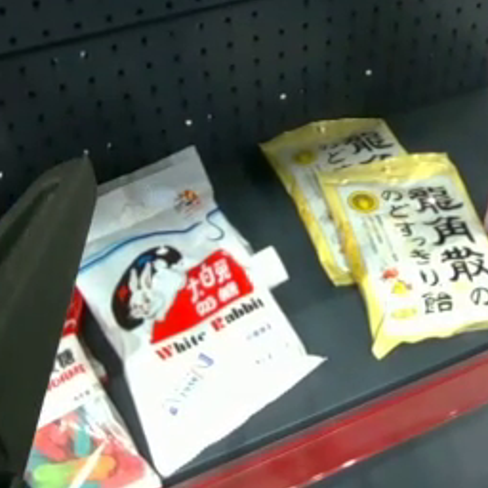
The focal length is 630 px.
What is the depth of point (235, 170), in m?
0.620
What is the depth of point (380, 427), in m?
0.467
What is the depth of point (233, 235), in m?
0.500
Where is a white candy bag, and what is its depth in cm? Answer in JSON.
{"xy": [201, 334], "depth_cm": 45.3}
